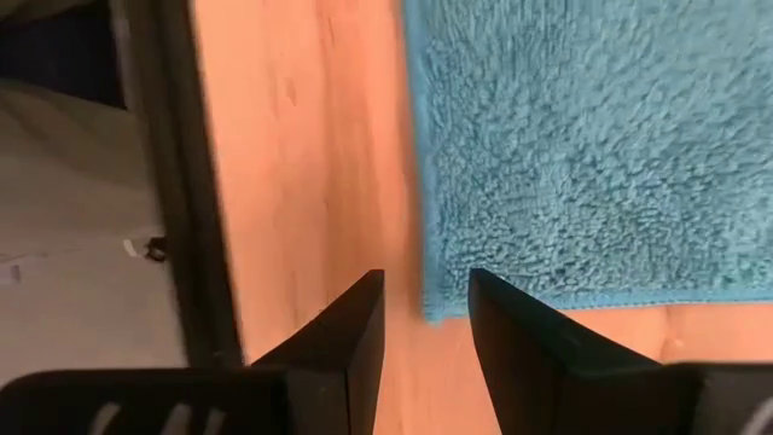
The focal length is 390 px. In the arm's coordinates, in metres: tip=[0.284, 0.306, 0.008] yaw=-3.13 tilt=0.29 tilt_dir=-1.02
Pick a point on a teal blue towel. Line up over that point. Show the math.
Teal blue towel: at (594, 100)
Spot straight below the gripper: (432, 274)
Offset right in the picture ≈ 0.047 m
Offset up in the picture ≈ 0.052 m
Picture right, in the arm's axes = (cos(yaw), sin(yaw)) = (cos(-3.13), sin(-3.13)) = (-1.000, -0.012)
Picture up, in the arm's axes = (-sin(yaw), cos(yaw)) = (0.012, -1.000)
Move = offset right * picture right + offset up * picture up = 0.047 * (-1.000, -0.012) + 0.052 * (0.012, -1.000) = (-0.046, -0.053) m
Goal = tip + move = (0.284, 0.306) + (-0.046, -0.053) = (0.238, 0.253) m
Length of the move = sqrt((-0.046)^2 + (-0.053)^2) = 0.070 m
Lined up to begin with (within 0.02 m)? 0.070 >= 0.02, so no
